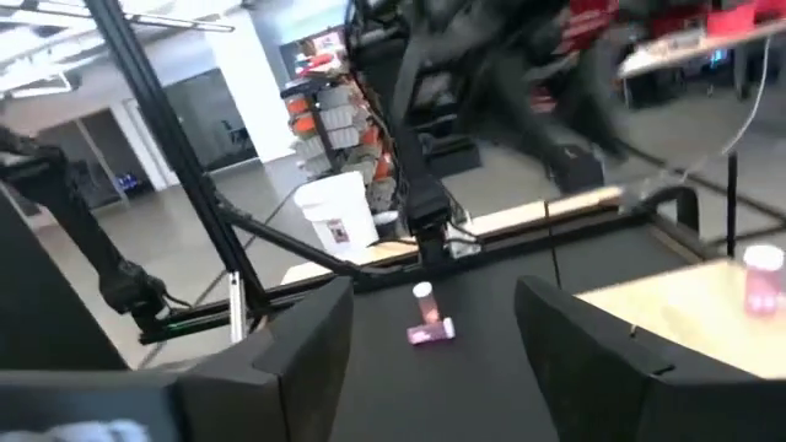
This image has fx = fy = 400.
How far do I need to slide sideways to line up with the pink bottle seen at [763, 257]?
Right 13.3 inches.
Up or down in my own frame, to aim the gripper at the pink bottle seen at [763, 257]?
Down.
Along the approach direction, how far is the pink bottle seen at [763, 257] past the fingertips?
9.5 inches.
